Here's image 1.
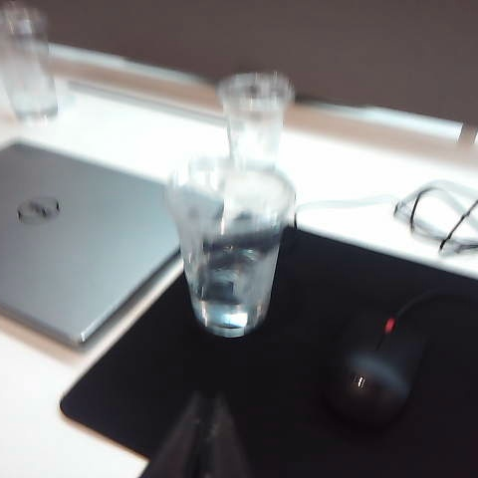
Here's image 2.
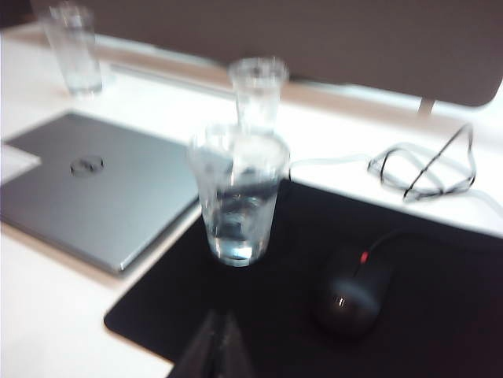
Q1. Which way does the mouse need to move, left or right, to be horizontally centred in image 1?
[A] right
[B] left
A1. B

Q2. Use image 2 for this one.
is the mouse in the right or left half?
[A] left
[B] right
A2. B

